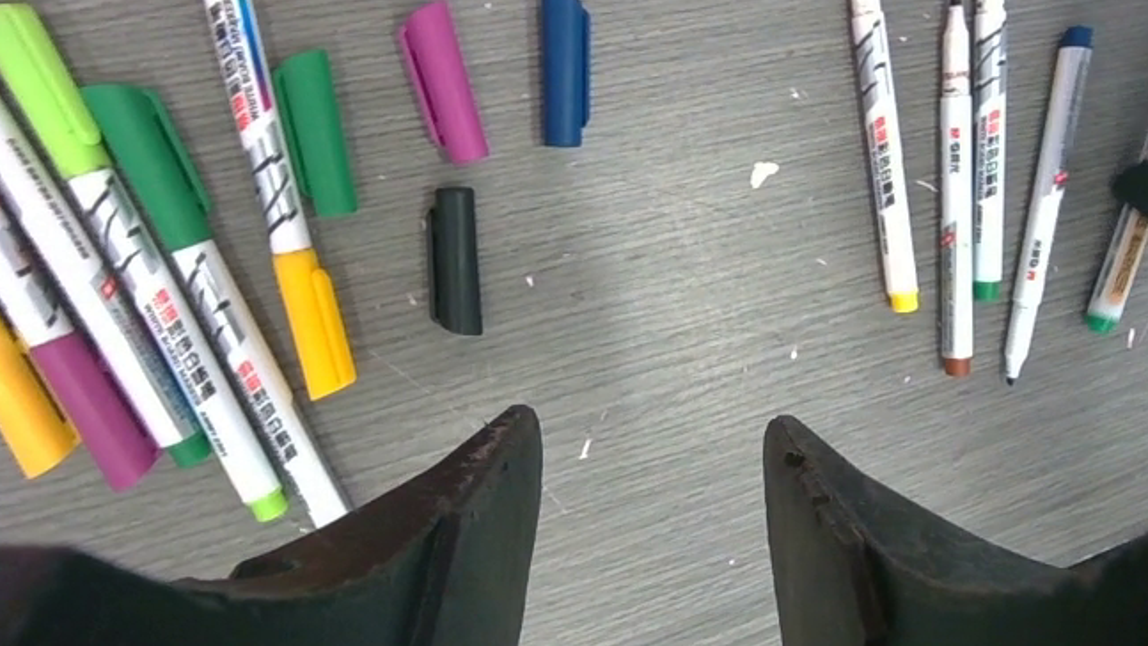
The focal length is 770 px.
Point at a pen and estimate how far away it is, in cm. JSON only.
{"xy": [1051, 178], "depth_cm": 27.6}
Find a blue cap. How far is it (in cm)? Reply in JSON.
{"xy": [565, 18], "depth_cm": 21.0}
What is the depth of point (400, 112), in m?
0.210
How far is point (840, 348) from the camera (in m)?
0.271
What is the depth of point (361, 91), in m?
0.206
